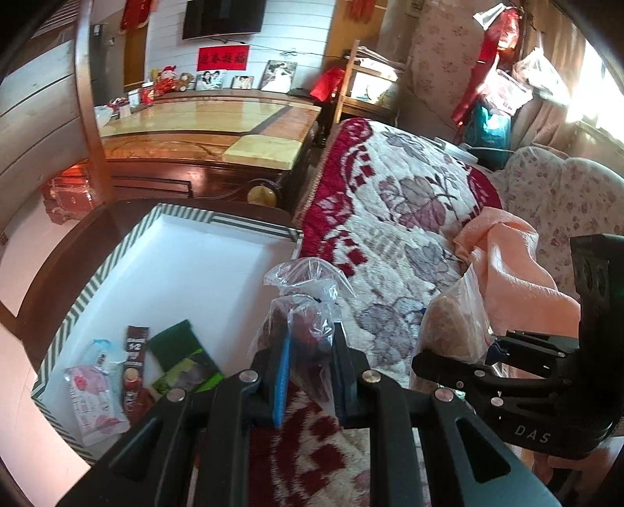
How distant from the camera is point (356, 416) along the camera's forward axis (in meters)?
0.066

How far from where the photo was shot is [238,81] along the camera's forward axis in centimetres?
144.8

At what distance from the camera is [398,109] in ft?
3.745

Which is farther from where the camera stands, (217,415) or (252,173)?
(252,173)

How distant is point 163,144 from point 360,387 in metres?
0.702

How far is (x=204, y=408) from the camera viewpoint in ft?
0.216

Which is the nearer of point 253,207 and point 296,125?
point 253,207

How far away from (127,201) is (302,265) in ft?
1.365

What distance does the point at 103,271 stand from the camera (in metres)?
0.210

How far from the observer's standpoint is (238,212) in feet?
1.183

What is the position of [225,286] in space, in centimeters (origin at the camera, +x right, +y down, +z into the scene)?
(-9.6, 1.9, 26.3)

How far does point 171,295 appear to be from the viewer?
9.50 inches

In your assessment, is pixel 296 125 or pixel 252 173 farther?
pixel 296 125

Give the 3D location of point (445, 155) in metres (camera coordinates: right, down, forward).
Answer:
(0.396, -0.329, 0.557)

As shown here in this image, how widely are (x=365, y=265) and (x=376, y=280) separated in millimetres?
30

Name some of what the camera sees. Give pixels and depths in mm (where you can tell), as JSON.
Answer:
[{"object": "pink sachet", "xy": [92, 394]}, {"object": "green packet", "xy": [183, 361]}, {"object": "brown stick packet", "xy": [135, 363], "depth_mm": 174}]

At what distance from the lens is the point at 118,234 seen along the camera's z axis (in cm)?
29.6

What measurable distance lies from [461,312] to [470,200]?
1.656 feet
